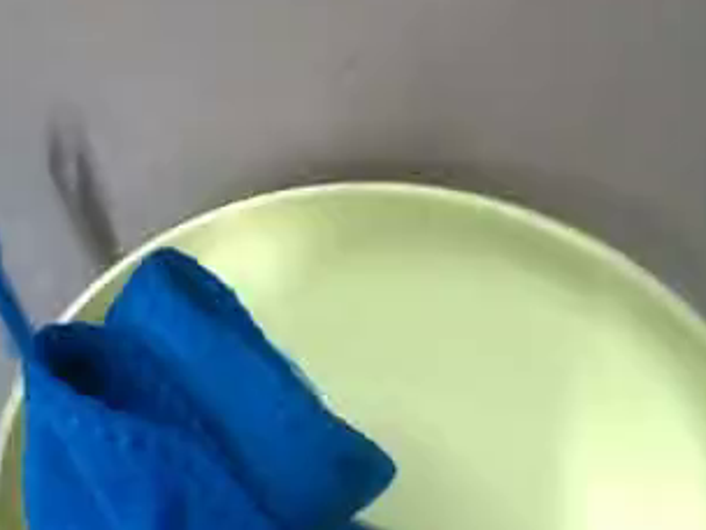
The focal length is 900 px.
Tell me how far into the scene the yellow plate located at (625, 482) sits, measured from the camera. (Unit: millimeters)
200
Tell me how far into the scene the blue cloth located at (184, 505) sits, measured from the camera. (Unit: millimeters)
114
Tell me how far into the scene the spot at (210, 370) sits, measured from the camera. (Unit: millimeters)
126
Tell me how far into the scene the spot at (298, 280) sits, measured from the camera. (Unit: millimeters)
198
Tell me how far into the scene the spot at (82, 347) sits, measured from the camera. (Unit: millimeters)
125
Tell me how far into the scene the spot at (10, 156) sits, measured from the camera. (Unit: millimeters)
210
Please estimate how far the blue cloth located at (184, 505) lies from the yellow plate located at (625, 482). (Unit: millimeters)
120
